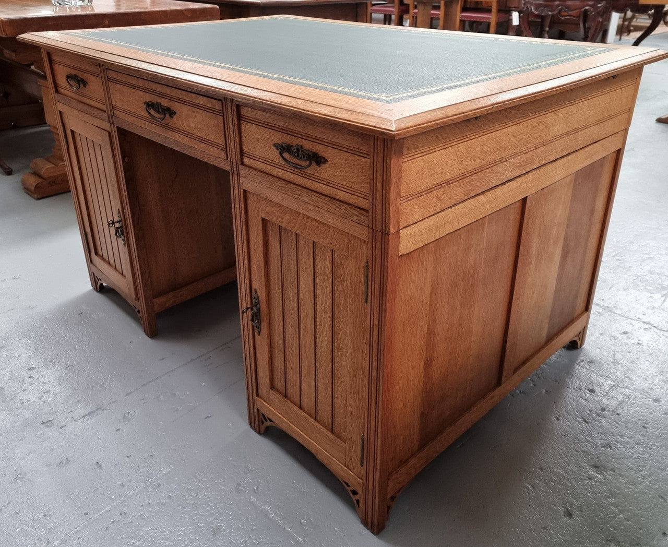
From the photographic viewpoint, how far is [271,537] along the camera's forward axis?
140 cm

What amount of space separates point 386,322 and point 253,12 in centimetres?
346

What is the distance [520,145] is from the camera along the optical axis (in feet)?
4.26

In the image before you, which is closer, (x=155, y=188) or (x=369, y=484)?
(x=369, y=484)

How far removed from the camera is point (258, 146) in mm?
1276

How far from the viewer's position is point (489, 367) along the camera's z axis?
5.29ft

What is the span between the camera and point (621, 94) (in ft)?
5.27

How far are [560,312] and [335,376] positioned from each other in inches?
35.0

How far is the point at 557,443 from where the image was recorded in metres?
1.67

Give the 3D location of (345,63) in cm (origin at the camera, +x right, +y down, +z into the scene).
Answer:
(3, -52, 143)

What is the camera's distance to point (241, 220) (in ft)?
4.68

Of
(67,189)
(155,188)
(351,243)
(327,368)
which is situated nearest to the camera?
(351,243)

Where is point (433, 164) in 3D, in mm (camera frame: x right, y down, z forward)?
(188, -206, 1083)

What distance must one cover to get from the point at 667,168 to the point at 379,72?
333 centimetres

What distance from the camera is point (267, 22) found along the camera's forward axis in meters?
2.35

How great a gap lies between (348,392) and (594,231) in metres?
1.01

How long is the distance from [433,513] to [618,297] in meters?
1.41

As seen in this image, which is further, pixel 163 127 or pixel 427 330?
pixel 163 127

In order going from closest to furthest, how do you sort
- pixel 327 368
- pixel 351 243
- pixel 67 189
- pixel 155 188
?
pixel 351 243
pixel 327 368
pixel 155 188
pixel 67 189

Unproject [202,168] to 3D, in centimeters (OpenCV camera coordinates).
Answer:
(-50, -40, 220)

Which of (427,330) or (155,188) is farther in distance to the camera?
(155,188)

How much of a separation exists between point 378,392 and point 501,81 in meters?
0.72

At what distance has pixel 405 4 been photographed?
7.18 m
